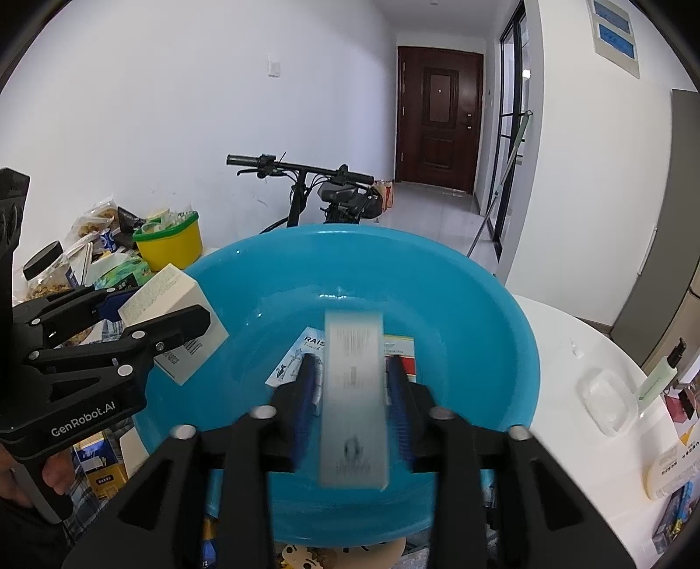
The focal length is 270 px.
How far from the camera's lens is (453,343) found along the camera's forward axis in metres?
0.260

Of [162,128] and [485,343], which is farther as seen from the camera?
[162,128]

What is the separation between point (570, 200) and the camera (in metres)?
0.960

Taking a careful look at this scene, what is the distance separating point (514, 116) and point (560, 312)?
2.136 meters

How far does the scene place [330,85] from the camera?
1426mm

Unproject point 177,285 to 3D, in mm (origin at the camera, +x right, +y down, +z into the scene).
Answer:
(-99, -4, 133)

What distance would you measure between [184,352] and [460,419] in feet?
0.495

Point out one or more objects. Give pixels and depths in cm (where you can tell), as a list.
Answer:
- flat white-and-blue packet (293, 359)
- tall pale-blue box (355, 398): 9.8 cm
- blue basin (495, 307): 22.1 cm

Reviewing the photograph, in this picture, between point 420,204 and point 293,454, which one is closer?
point 293,454

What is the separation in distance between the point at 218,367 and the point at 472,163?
403.3 cm

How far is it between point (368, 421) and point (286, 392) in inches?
1.28

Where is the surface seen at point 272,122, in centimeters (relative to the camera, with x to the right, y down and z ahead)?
(-37.0, -82.3, 107.4)

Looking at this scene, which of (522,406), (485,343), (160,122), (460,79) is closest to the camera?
(522,406)

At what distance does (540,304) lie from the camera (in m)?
0.367

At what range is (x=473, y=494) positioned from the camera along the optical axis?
0.142ft

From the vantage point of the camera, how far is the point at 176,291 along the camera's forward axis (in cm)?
13.0

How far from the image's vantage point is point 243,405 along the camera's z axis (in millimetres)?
234

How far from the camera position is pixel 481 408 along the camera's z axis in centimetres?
17.1
